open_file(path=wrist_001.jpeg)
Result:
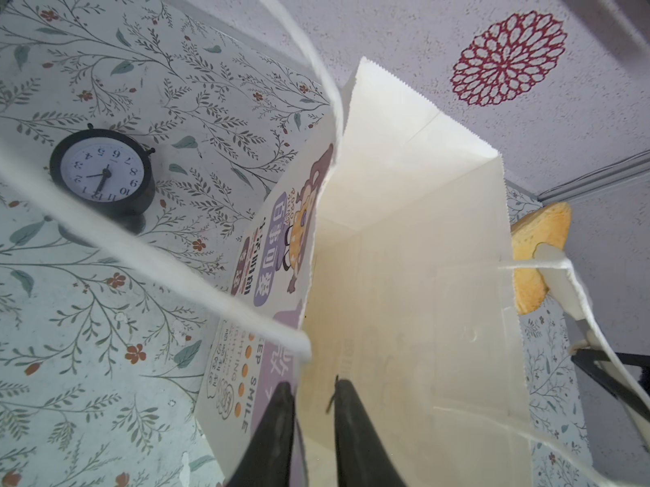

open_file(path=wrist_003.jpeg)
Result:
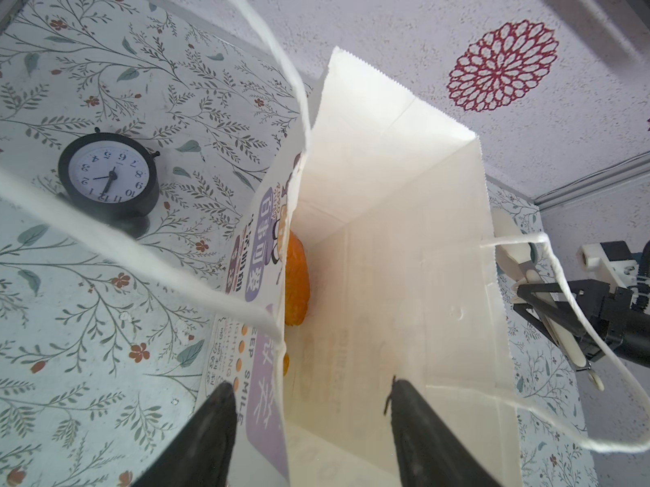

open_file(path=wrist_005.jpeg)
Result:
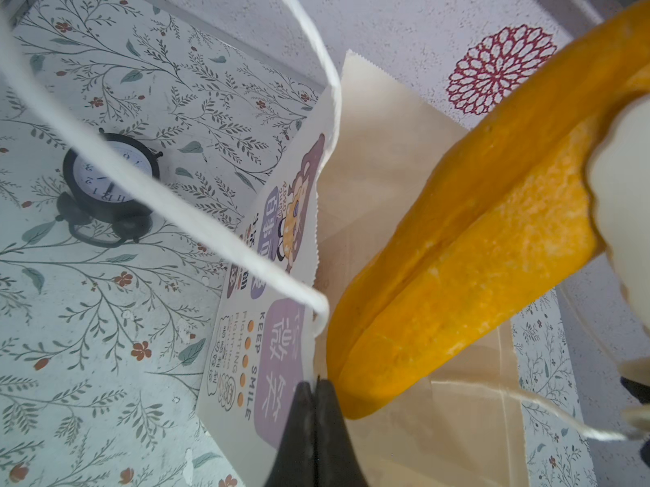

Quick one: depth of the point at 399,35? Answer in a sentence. The z-distance from the camera to the point at 399,35 is 47.0cm.
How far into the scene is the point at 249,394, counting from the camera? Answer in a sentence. The camera is separated from the point at 249,394 by 14.4cm.
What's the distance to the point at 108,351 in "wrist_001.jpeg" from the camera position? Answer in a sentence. From where the picture was taken, the point at 108,351 in "wrist_001.jpeg" is about 27.0cm away.
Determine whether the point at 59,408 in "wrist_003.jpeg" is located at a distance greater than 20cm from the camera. Yes.
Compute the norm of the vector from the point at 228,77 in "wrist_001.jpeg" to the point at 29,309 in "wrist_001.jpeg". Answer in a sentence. The segment joining the point at 228,77 in "wrist_001.jpeg" and the point at 29,309 in "wrist_001.jpeg" has a length of 36.7cm.
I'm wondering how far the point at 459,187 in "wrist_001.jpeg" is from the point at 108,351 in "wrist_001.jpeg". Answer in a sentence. Going straight from the point at 108,351 in "wrist_001.jpeg" to the point at 459,187 in "wrist_001.jpeg" covers 35.1cm.
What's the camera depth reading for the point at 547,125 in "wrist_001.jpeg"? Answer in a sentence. Relative to the camera, the point at 547,125 in "wrist_001.jpeg" sits at a depth of 60.8cm.
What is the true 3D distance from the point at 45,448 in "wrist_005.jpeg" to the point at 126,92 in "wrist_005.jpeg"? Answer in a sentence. Between the point at 45,448 in "wrist_005.jpeg" and the point at 126,92 in "wrist_005.jpeg", the distance is 37.9cm.
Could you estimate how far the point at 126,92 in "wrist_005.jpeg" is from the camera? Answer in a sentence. The depth at the point at 126,92 in "wrist_005.jpeg" is 35.4cm.
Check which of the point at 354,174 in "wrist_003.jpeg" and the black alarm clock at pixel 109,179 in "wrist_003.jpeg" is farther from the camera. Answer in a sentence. Of the point at 354,174 in "wrist_003.jpeg" and the black alarm clock at pixel 109,179 in "wrist_003.jpeg", the one sitting further away is the black alarm clock at pixel 109,179 in "wrist_003.jpeg".
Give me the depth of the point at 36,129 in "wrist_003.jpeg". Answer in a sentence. Seen from the camera, the point at 36,129 in "wrist_003.jpeg" lies at a depth of 29.4cm.
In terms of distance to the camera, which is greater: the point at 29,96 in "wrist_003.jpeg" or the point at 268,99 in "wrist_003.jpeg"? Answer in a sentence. Seen from the camera, of the point at 29,96 in "wrist_003.jpeg" and the point at 268,99 in "wrist_003.jpeg" the further one is the point at 268,99 in "wrist_003.jpeg".
